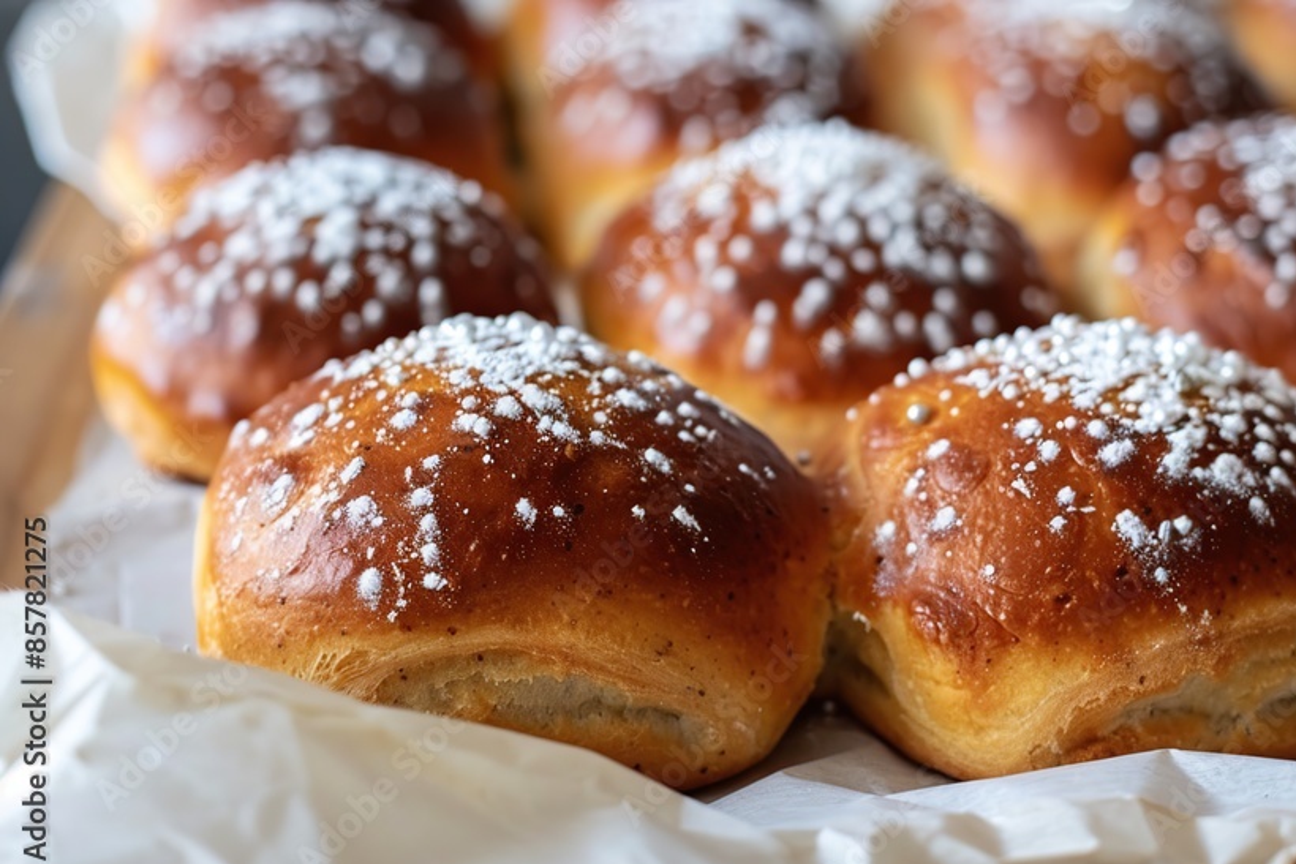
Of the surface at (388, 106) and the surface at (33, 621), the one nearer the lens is the surface at (33, 621).
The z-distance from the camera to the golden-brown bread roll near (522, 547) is 281 millimetres.
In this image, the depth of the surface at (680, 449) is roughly 297 millimetres.
